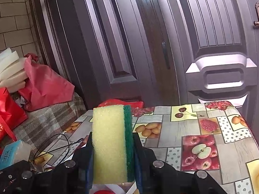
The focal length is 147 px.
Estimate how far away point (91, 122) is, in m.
0.76
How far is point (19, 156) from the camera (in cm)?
16.9
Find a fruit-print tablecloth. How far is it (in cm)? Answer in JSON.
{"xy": [210, 144], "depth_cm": 39.3}
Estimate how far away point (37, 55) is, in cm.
103.2
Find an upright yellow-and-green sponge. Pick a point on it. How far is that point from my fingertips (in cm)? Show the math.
Where the fingertips would meet: pixel (115, 138), depth ≈ 12.9 cm
Upright yellow-and-green sponge: pixel (112, 144), depth ≈ 9.8 cm
Ahead = object depth − fingertip depth = 9.8 − 12.9 = -3.1 cm
Right of the fingertips ≈ -0.2 cm
Down from the fingertips ≈ -0.5 cm
Straight-line distance = √(ahead² + right² + down²) = √((-3.1)² + (-0.2)² + (-0.5)²) = 3.1 cm
